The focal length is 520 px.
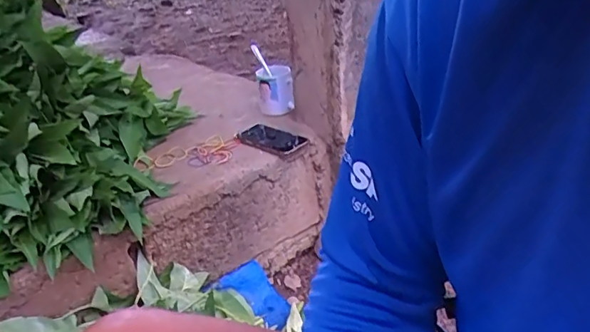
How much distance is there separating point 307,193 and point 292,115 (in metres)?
0.187

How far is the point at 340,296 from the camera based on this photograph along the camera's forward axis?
0.378 metres

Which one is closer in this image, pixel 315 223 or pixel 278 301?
pixel 278 301

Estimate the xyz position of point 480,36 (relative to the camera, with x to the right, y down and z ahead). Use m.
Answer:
(0.078, -0.055, 0.220)

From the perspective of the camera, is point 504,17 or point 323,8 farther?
point 323,8

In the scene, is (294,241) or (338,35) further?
(294,241)

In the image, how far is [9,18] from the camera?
97.6 cm

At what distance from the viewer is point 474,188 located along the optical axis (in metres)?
0.246

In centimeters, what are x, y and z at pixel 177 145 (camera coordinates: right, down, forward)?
(-26.0, -4.5, 115.1)

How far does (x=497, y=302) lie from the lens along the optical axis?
0.844 feet

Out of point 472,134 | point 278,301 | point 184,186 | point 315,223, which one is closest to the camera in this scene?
point 472,134

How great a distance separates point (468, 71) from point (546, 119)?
0.126 feet

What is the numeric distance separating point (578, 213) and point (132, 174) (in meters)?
0.837

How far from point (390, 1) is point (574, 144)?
117 millimetres

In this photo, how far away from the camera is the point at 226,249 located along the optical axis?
3.452ft

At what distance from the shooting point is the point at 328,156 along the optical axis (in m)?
1.128

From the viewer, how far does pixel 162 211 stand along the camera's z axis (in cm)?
91.2

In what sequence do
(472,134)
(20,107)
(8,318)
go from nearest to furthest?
(472,134) → (8,318) → (20,107)

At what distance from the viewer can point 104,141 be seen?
1.059m

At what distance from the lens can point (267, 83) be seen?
4.136 ft

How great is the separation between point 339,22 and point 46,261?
66.5cm

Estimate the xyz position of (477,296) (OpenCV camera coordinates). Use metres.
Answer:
(0.096, 0.068, 0.274)

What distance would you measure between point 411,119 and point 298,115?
2.886ft
